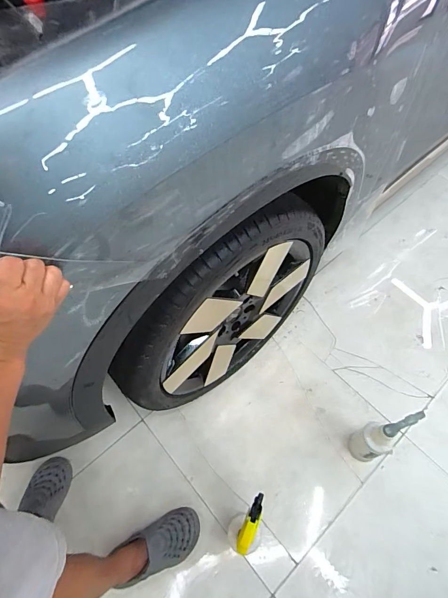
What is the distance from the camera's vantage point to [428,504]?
3.679ft

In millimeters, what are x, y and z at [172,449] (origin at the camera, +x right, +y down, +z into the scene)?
(-165, 478, 1095)

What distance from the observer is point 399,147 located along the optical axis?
2.966ft

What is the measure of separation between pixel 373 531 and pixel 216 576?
1.781ft

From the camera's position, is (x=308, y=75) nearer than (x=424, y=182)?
Yes

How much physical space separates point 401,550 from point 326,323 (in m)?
0.741

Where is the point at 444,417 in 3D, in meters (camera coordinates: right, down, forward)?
(0.779, 0.419, 1.219)

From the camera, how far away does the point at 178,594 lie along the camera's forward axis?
0.893 metres

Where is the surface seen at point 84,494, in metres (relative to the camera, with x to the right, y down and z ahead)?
(-0.404, 0.566, 1.004)

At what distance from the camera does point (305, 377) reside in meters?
1.209

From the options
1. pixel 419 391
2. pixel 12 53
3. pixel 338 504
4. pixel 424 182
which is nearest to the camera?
pixel 12 53

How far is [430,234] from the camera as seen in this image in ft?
4.956

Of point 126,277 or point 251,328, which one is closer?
point 126,277

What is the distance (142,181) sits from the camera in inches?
16.30

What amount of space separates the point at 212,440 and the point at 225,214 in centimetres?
82.9

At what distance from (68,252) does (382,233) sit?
1433mm

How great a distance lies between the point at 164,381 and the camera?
81.8 cm

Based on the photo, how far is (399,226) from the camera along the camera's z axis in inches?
60.34

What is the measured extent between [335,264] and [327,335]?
0.317 metres

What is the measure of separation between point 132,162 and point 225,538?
3.199 feet

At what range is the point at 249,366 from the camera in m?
1.213

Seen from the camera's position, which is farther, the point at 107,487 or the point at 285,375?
the point at 285,375

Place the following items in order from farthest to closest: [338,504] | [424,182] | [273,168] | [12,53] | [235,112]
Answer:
[424,182] > [338,504] > [273,168] > [235,112] > [12,53]
